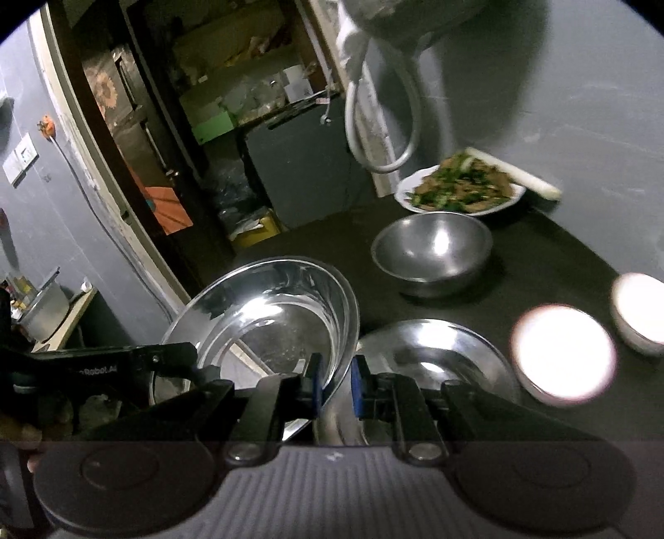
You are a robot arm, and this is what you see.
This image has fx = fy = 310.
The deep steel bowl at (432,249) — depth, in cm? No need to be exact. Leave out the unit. 35
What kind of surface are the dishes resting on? They are resting on a dark, flat countertop or table against a grey wall.
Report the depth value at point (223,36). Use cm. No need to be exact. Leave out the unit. 133
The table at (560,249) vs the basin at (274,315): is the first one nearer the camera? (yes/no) No
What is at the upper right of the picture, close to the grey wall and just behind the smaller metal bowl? It is a white plate of cooked food with green pieces in it.
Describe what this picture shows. A black gripper is at a shiny metal basin over a dark surface that also holds other metal bowls, two pale bowls and a plate of food, with a doorway into a cluttered room behind.
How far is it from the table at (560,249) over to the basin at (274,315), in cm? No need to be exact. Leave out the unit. 34
